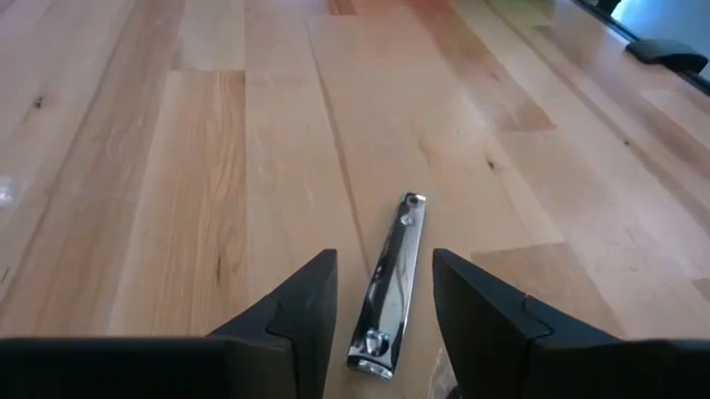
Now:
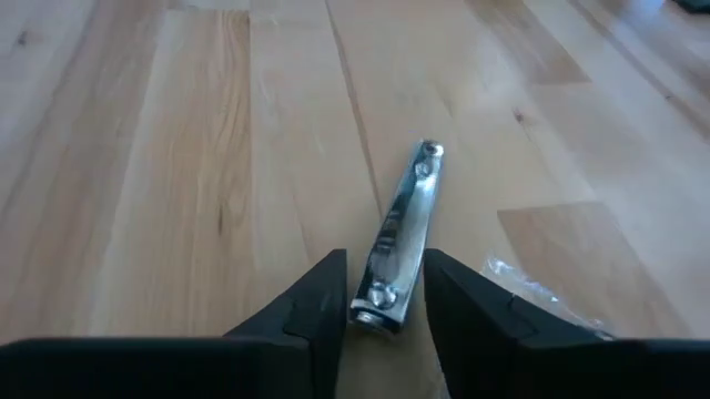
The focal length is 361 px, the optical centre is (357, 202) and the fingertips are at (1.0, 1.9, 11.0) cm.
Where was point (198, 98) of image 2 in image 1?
[197, 154]
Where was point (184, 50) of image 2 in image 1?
[185, 109]
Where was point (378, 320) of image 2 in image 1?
[372, 367]
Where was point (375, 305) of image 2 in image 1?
[368, 352]
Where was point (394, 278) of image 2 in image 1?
[385, 325]
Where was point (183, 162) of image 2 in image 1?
[184, 214]
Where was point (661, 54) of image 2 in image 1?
[620, 102]
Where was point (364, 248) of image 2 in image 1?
[356, 302]
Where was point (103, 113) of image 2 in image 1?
[112, 170]
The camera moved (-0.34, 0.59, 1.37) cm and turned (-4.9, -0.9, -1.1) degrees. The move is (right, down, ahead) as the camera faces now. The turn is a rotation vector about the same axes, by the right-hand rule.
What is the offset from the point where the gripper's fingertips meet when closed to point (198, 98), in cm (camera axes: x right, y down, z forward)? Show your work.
Same point in image 1: (197, 154)
Lens distortion: small
With the camera's turn undone = (197, 154) rotated by (4.9, 0.9, 1.1) degrees = (203, 120)
Shift in y = 120 - 98 = 22 px
Pixels from centre = 120 - 202 = -82 px
Depth = (focal length × move down - pixels from centre × move ahead) / shift = (361 × 0.59 - (-82) × 1.37) / 22 = (212.99 - (-112.34)) / 22 = 325.33 / 22 = 14.8 cm
Right of the camera = (x - centre x) × depth / focal length = (198 - 357) × 14.8 / 361 = -6.5 cm
Down from the camera = (y - centre y) × depth / focal length = (98 - 202) × 14.8 / 361 = -4.3 cm
Offset = (right, down, depth) - fingertips = (-6.5, -4.3, 14.8) - (1.0, 1.9, 11.0) = (-7.5, -6.2, 3.8) cm
Between the fingers? no
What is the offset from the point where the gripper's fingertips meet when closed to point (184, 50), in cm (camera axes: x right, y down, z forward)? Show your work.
Same point in image 1: (185, 109)
Lens distortion: small
With the camera's turn undone = (185, 109) rotated by (4.9, 0.9, 1.1) degrees = (190, 73)
Shift in y = 73 - 50 = 23 px
Pixels from centre = 73 - 202 = -129 px
Depth = (focal length × move down - pixels from centre × move ahead) / shift = (361 × 0.59 - (-129) × 1.37) / 23 = (212.99 - (-176.73)) / 23 = 389.72 / 23 = 16.9 cm
Right of the camera ≈ -8.2 cm
Down from the camera ≈ -7.3 cm
Offset = (right, down, depth) - fingertips = (-8.2, -7.3, 16.9) - (1.0, 1.9, 11.0) = (-9.2, -9.2, 5.9) cm
Between the fingers? no
